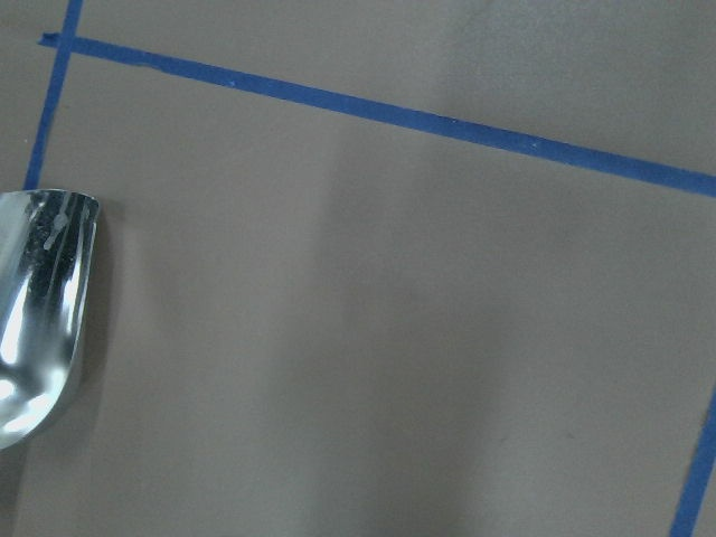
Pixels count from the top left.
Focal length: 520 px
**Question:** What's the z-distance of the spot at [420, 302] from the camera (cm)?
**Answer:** The distance between the lens and the spot at [420, 302] is 28.0 centimeters.

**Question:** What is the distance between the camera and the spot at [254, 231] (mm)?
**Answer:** Looking through the camera, the spot at [254, 231] is about 296 millimeters away.

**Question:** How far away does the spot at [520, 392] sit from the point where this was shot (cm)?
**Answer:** Looking through the camera, the spot at [520, 392] is about 27.1 centimeters away.

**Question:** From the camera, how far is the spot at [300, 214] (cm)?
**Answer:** The distance between the lens and the spot at [300, 214] is 29.1 centimeters.

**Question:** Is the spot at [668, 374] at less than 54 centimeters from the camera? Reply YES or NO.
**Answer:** YES

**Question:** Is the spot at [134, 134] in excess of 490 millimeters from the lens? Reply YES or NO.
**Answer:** NO

